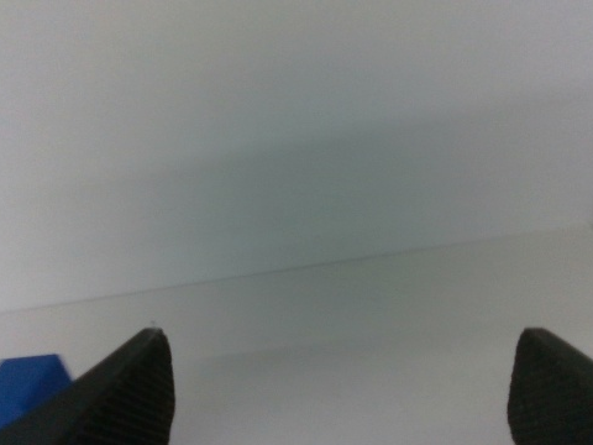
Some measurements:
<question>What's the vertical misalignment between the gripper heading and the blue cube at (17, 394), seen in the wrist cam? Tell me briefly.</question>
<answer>Go 0.165m down.</answer>
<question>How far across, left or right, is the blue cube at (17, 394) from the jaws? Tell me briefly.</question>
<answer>0.203m left, roughly.</answer>
